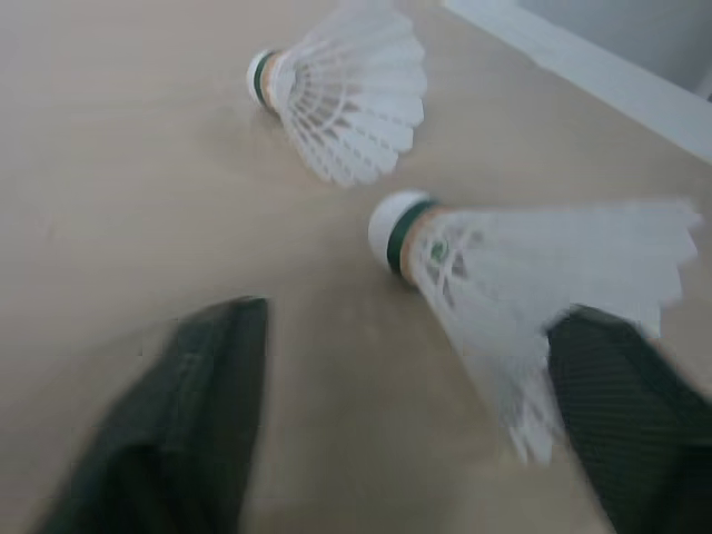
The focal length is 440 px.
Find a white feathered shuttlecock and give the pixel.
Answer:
(501, 278)

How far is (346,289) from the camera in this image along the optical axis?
129 mm

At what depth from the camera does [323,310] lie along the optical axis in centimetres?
12.1

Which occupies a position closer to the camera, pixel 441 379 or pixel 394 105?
pixel 441 379

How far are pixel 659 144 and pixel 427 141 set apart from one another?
12.7 cm

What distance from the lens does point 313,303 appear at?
0.12 metres

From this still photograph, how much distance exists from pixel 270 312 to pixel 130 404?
49 mm

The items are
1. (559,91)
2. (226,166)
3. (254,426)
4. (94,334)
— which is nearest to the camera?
(254,426)

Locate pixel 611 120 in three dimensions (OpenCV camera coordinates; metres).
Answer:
(0.138, -0.080, 0.235)

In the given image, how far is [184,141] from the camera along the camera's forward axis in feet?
0.56

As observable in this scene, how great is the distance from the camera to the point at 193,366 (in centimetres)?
6.4

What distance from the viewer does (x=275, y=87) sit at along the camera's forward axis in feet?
0.56

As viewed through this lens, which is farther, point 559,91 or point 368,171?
point 559,91

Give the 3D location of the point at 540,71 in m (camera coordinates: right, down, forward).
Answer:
(0.116, -0.124, 0.274)

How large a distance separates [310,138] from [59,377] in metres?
0.12

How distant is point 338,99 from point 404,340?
10.8 cm

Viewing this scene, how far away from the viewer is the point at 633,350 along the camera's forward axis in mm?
70

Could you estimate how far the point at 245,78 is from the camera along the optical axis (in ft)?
0.69
